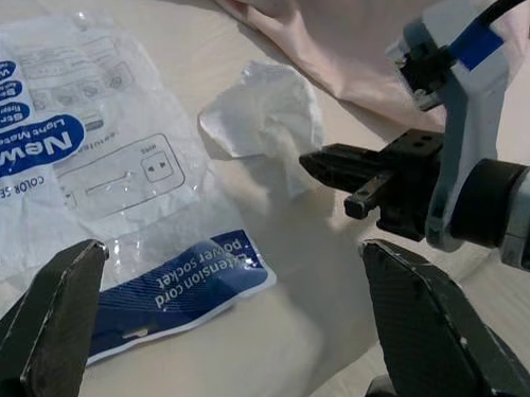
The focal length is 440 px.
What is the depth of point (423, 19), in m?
0.199
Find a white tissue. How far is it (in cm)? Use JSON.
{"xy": [267, 114], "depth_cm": 35.7}
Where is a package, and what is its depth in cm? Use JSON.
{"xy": [69, 146], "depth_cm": 32.6}
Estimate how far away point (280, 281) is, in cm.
29.8
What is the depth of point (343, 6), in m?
0.399
